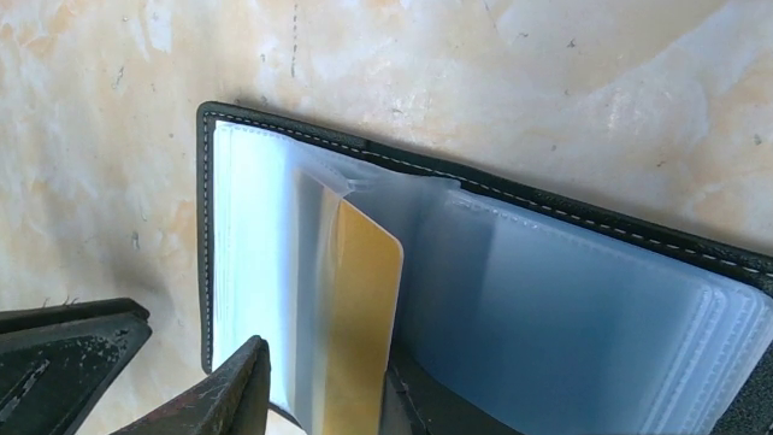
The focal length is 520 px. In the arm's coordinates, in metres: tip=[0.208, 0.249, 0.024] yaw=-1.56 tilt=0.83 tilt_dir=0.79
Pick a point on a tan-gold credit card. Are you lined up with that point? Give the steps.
Tan-gold credit card: at (357, 330)
Going straight down, the gripper lands at: (323, 344)
Gap right in the picture ≈ 0.017 m
Gap up in the picture ≈ 0.013 m
Picture right, in the arm's axes = (cos(yaw), sin(yaw)) = (cos(-1.56), sin(-1.56)) = (0.011, -1.000)
Picture up, in the arm's axes = (-sin(yaw), cos(yaw)) = (1.000, 0.011)
Move = gap right * picture right + gap up * picture up = 0.017 * (0.011, -1.000) + 0.013 * (1.000, 0.011) = (0.013, -0.017) m
Goal = tip + move = (0.208, 0.249) + (0.013, -0.017) = (0.221, 0.232) m
Distance to move = sqrt(0.013^2 + (-0.017)^2) = 0.021 m
Lined up (within 0.02 m)? 0.021 >= 0.02, so no
